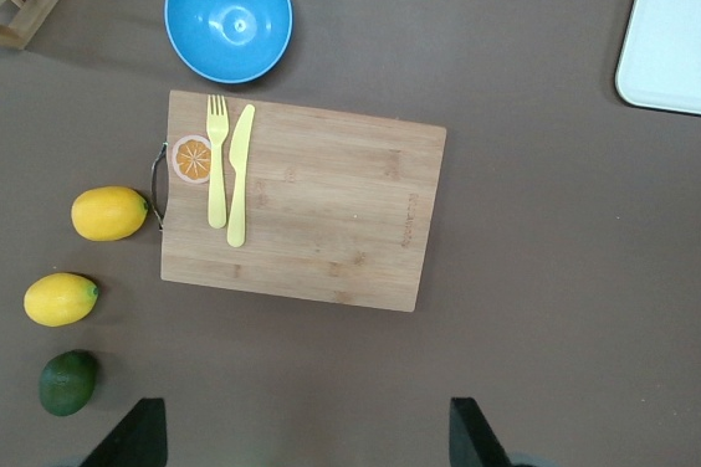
Input: In the wrist view, how should the gripper be shifted to sit in line with the cutting board @ (x=342, y=184)?
A: 1.3 centimeters to the right, 7.6 centimeters up
B: 1.3 centimeters to the right, 7.6 centimeters down
Output: A: 1.3 centimeters to the right, 7.6 centimeters up
Input: How much further along its pointing direction must the tool tip go to reach the level of the cutting board @ (x=342, y=184)?
A: 43.2 centimeters
B: 20.1 centimeters
Output: A: 43.2 centimeters
